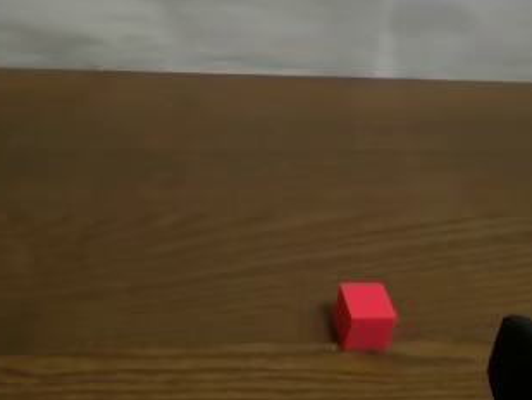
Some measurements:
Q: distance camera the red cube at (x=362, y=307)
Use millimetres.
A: 309
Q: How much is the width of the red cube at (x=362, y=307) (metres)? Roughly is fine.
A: 0.03
